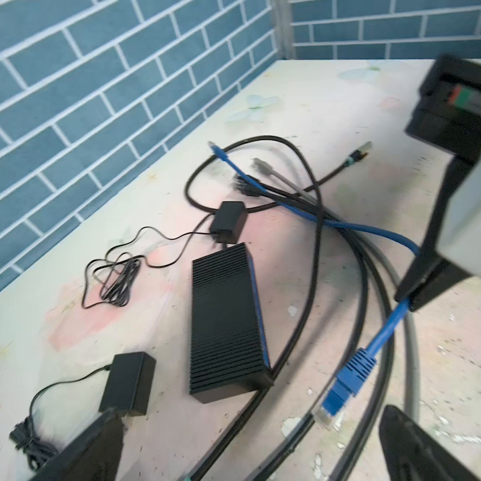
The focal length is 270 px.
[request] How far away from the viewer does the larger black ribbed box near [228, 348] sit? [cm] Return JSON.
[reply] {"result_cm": 23.5}
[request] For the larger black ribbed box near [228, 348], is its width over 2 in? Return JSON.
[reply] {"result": true}
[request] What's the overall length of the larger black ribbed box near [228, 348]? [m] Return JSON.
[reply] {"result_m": 0.141}
